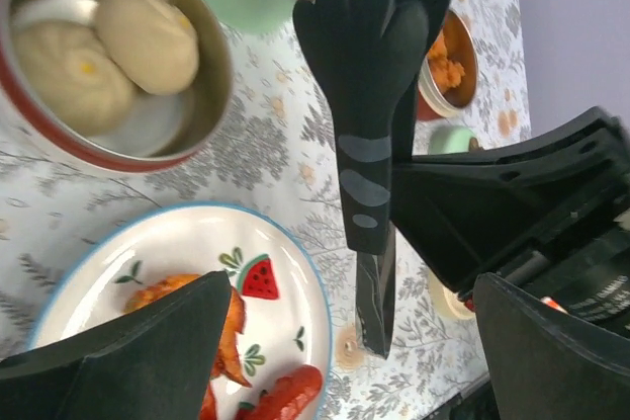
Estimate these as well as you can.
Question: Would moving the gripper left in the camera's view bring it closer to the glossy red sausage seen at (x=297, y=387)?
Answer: Yes.

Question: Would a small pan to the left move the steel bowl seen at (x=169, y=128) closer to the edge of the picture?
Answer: No.

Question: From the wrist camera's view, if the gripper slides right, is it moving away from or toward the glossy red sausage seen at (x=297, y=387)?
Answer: Away from.

